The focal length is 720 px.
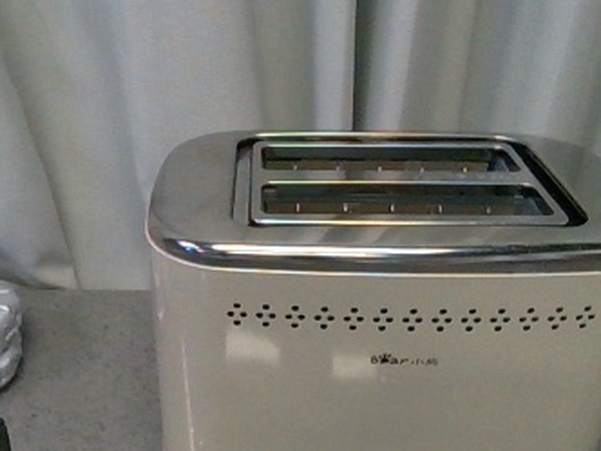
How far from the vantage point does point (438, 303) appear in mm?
332

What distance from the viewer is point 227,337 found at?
13.32 inches

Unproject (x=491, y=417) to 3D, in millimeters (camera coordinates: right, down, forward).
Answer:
(96, 98, 369)

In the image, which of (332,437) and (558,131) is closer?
(332,437)

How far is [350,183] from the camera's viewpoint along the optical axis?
1.260 feet

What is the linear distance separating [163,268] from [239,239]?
4.2 cm

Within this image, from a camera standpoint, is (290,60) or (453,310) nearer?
(453,310)

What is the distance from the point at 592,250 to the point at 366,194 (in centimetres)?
11.5

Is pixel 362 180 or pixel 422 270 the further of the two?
pixel 362 180

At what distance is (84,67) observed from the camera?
0.565 meters

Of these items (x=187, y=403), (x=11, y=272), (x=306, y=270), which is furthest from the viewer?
(x=11, y=272)

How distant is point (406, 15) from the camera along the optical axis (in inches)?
21.33

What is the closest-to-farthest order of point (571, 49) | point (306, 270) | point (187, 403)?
1. point (306, 270)
2. point (187, 403)
3. point (571, 49)

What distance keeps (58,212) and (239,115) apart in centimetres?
18.4

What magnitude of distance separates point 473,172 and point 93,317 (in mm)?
331

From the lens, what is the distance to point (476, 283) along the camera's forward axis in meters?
0.329

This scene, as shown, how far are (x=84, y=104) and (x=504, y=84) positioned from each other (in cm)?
33.5

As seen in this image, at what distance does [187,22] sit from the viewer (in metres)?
0.511

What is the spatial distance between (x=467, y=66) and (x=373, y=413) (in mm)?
336

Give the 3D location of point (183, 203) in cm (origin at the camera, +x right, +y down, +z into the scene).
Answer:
(-5.8, -1.1, 35.6)

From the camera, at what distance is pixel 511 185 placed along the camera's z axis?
38.8 centimetres

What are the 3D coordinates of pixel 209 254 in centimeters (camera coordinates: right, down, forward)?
(-4.1, 1.3, 32.0)

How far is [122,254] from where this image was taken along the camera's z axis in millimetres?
625
